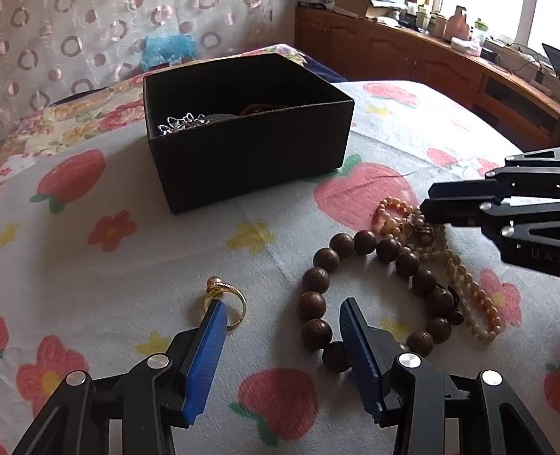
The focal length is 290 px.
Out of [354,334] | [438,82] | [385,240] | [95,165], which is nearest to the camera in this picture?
[354,334]

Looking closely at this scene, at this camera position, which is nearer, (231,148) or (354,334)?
(354,334)

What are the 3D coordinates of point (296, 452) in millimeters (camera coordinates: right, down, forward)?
(6, 91, 91)

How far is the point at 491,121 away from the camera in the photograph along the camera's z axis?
1.05 metres

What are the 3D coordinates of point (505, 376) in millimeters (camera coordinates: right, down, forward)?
(123, 81, 105)

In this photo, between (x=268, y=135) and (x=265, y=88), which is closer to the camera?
(x=268, y=135)

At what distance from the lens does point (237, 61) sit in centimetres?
23.1

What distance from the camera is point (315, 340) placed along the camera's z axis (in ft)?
0.39

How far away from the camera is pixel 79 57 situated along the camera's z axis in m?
1.28

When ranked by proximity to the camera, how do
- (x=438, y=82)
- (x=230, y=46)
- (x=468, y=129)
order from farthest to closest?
1. (x=230, y=46)
2. (x=438, y=82)
3. (x=468, y=129)

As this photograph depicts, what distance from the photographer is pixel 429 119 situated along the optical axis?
0.29 meters

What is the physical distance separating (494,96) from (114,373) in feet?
4.75

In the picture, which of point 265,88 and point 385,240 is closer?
point 385,240

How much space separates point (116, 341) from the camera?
11.9 cm

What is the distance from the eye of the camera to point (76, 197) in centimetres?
18.8

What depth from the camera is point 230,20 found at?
1617 mm

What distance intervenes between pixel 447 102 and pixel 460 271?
31.7cm

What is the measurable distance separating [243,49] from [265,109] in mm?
1988

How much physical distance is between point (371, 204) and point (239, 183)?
88mm

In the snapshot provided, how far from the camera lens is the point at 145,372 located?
69mm

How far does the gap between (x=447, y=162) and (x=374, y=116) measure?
0.09m

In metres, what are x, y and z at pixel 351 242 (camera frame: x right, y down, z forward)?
(0.038, 0.008, 0.152)

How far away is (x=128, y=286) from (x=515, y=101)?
142.2 centimetres
